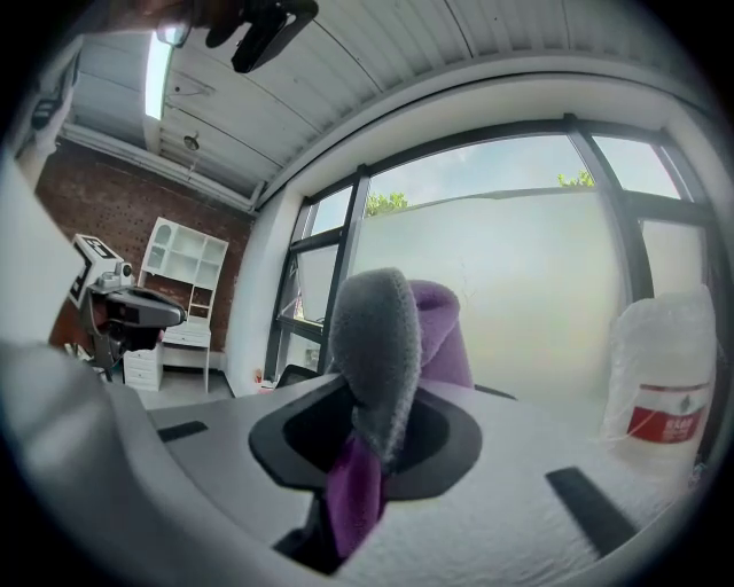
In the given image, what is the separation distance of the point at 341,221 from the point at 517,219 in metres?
1.407

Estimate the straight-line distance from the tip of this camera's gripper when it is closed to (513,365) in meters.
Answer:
0.882

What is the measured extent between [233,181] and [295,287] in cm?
210.6

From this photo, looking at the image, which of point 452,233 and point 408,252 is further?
point 408,252

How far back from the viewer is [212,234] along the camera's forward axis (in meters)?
1.998

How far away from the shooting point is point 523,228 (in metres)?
0.674

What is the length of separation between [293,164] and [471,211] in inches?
73.41

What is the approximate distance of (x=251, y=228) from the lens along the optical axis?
8.064ft

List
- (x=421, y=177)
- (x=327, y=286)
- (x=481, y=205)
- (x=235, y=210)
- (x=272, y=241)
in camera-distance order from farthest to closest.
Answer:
(x=235, y=210)
(x=272, y=241)
(x=327, y=286)
(x=421, y=177)
(x=481, y=205)

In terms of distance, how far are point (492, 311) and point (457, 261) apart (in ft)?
1.030

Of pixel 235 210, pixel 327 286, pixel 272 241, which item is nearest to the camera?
pixel 327 286

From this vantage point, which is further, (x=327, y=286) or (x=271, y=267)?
(x=271, y=267)

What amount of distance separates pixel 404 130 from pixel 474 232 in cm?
95.2

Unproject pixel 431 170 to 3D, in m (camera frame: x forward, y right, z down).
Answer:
(1.100, 0.471, -0.890)

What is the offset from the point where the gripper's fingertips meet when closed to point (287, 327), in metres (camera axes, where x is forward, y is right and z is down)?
(1.496, -0.794, 0.319)

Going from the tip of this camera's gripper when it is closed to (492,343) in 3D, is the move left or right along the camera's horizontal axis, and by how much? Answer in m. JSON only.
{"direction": "right", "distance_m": 0.587}

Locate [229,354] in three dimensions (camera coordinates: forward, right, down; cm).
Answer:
(191.1, -188.3, 88.7)

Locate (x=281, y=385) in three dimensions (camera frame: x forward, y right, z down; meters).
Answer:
(0.751, -0.435, 0.482)

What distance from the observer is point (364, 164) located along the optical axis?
1423mm

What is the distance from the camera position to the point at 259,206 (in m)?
2.425

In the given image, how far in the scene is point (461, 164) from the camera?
96.1cm

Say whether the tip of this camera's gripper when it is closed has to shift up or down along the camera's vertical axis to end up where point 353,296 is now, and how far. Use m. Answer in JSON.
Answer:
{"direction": "up", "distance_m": 0.050}

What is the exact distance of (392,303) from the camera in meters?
0.080

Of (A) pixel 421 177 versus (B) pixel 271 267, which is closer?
(A) pixel 421 177

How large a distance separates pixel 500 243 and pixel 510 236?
0.066 meters

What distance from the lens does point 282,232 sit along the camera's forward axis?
6.012 ft

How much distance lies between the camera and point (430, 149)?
1080 mm
